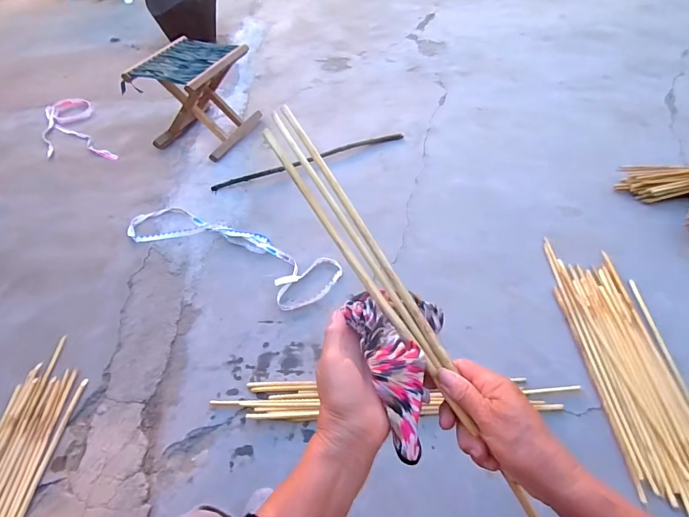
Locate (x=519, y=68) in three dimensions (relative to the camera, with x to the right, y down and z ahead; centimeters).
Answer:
(69.4, -75.6, 155.0)

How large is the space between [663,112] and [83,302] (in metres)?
1.784

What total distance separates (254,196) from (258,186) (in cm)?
4.4

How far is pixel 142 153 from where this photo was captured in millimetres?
1284

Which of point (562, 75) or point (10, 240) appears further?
point (562, 75)

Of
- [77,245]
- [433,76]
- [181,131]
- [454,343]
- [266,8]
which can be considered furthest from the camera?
[266,8]

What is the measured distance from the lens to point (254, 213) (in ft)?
3.657

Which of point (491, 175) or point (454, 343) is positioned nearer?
point (454, 343)

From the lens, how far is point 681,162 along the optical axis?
1126 millimetres

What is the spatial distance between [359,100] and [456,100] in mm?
352

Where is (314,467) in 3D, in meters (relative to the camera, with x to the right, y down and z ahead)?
(-0.023, 0.156, 0.294)

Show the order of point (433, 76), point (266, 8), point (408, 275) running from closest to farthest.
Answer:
1. point (408, 275)
2. point (433, 76)
3. point (266, 8)

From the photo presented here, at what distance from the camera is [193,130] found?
137.1 cm

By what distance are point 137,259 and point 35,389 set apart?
0.362 m

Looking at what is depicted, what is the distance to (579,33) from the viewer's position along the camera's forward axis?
162.3 centimetres

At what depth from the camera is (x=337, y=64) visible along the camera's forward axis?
1.647 metres

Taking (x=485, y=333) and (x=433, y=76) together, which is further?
(x=433, y=76)

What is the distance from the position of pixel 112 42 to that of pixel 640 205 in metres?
2.221

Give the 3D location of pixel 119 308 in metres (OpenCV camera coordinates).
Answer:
(-0.549, 0.120, 0.932)

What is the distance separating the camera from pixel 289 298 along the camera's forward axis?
92.1 cm

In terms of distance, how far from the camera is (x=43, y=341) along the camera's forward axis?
2.910 ft

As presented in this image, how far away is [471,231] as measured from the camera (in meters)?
1.019

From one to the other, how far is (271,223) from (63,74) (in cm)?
134.8
